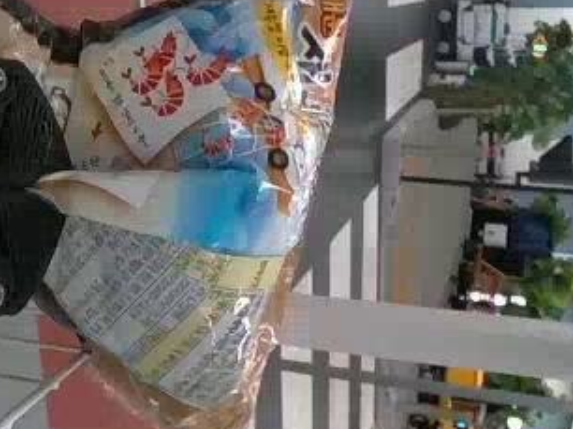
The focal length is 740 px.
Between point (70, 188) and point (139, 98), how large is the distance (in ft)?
0.133

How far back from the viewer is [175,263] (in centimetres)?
19.1

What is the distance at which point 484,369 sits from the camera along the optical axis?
0.800ft

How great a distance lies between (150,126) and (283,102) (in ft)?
0.119

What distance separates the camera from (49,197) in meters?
0.165

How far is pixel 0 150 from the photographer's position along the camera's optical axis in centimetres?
15.5

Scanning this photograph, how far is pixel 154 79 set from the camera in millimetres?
198

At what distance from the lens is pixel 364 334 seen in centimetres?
25.2

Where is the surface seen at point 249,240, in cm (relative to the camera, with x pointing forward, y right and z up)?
(19.6, -0.9, -0.7)

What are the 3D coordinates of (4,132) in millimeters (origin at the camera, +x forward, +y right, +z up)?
(156, -59, 17)

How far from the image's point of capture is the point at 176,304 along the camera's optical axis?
196mm

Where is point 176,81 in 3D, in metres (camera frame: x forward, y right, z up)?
(0.198, -0.029, 0.036)

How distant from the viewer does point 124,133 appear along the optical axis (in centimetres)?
19.5

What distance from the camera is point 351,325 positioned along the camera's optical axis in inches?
9.92
